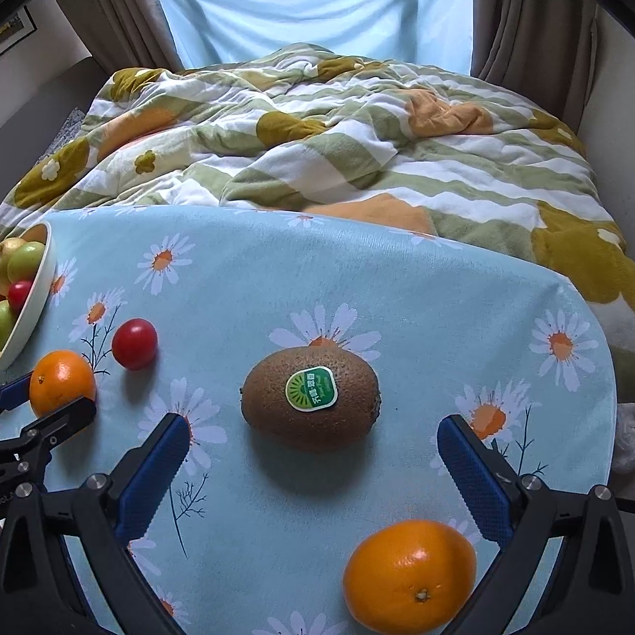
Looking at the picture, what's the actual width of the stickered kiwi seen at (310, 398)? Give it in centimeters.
approximately 6.3 cm
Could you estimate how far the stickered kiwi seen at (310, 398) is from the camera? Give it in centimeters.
approximately 12.1 cm
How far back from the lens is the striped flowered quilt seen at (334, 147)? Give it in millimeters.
approximately 401 mm
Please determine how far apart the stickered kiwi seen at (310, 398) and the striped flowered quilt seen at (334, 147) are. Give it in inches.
approximately 16.7 in
